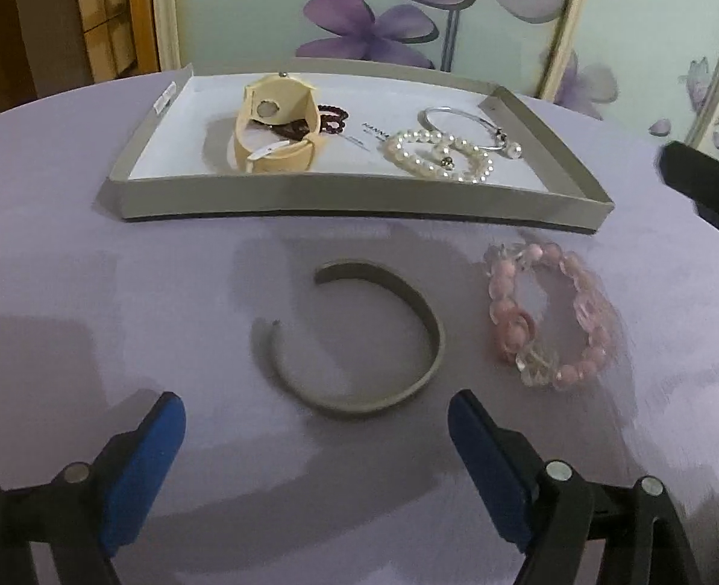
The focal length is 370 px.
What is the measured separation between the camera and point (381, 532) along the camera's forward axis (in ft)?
0.326

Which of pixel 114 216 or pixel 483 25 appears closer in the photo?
pixel 114 216

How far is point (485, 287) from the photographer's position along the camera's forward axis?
0.170 m

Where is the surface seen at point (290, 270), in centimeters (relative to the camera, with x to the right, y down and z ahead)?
(-3.0, -1.0, 15.9)

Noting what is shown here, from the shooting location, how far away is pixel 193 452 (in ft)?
0.345

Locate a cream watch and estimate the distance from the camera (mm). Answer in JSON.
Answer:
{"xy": [273, 123], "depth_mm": 226}

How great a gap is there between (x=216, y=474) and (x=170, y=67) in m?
0.730

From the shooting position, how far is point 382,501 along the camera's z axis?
106 mm

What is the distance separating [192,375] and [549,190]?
0.843 feet

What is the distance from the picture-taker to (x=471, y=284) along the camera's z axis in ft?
0.557

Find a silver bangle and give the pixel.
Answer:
(464, 120)

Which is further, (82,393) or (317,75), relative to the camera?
(317,75)

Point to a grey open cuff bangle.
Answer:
(355,338)

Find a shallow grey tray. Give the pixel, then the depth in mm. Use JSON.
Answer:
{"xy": [350, 202], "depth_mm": 176}

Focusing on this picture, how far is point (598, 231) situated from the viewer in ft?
0.734

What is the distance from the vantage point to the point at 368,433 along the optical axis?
4.73 inches

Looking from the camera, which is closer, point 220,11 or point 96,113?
point 96,113

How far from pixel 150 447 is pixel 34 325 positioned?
104 millimetres

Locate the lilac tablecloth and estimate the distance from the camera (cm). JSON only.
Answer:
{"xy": [17, 280], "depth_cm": 13.0}

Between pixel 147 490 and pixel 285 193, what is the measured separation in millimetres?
136

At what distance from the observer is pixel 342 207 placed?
0.584 feet

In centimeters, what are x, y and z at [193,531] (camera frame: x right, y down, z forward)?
(-4.9, 7.5, 8.9)

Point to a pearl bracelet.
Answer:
(440, 155)
